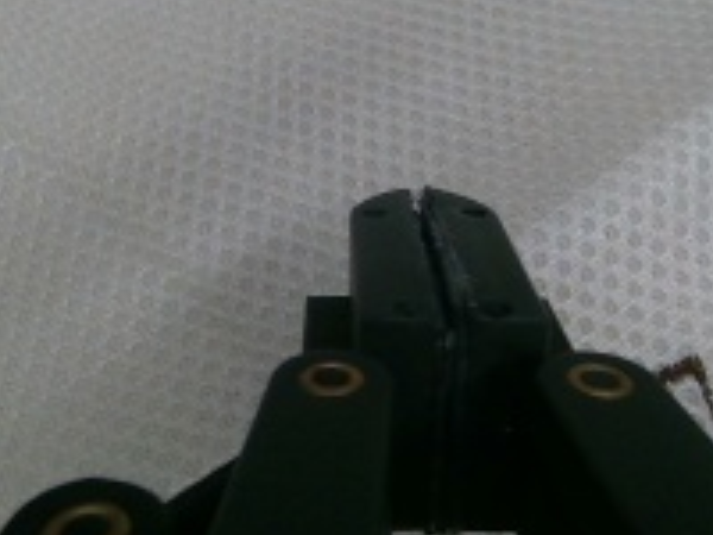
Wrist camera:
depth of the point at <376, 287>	9 centimetres
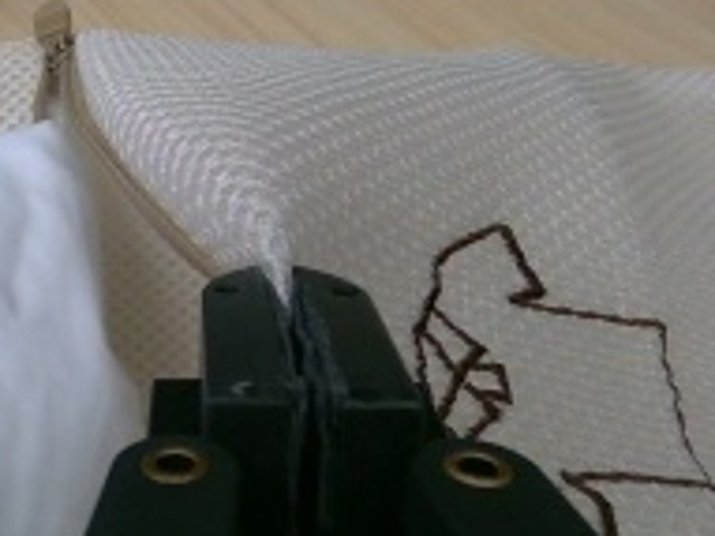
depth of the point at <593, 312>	22 centimetres
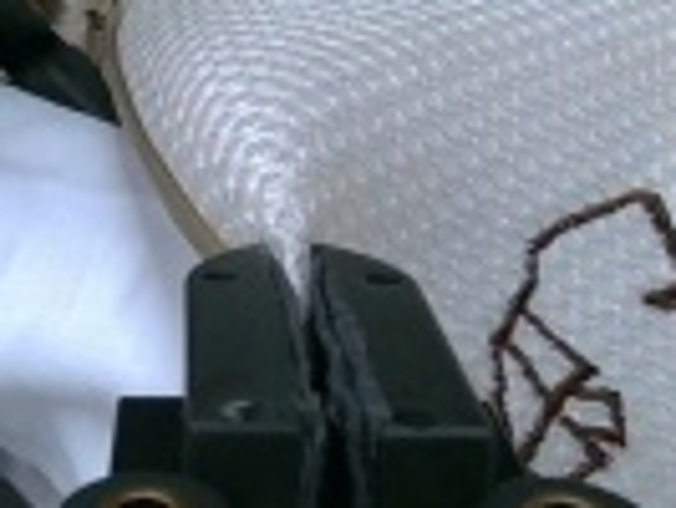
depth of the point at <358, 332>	9 centimetres
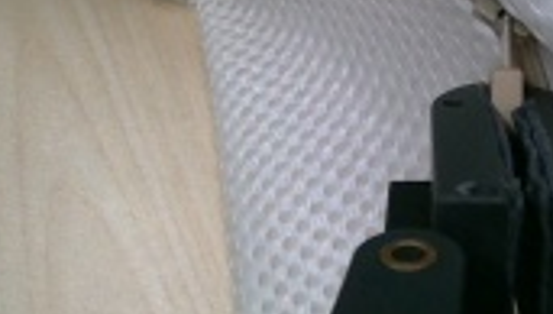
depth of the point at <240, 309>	13 centimetres
